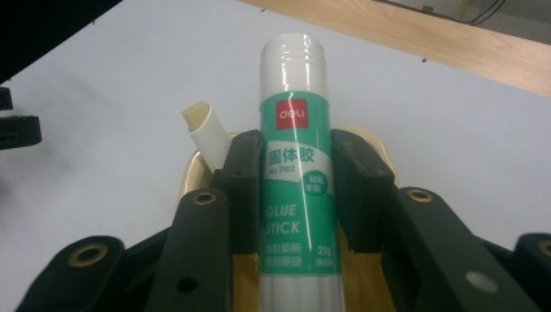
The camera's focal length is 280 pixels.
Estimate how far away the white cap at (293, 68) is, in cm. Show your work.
True size ≈ 2.7 cm
Opposite edges: (261, 68), (325, 68)
Size in the image = 325 - 261 = 64 px
Distance from the camera = focal length × true size / size in the image = 280 × 2.7 / 64 = 11.8 cm
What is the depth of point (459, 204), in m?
0.20
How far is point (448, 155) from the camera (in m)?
0.23
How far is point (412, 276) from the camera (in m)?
0.07
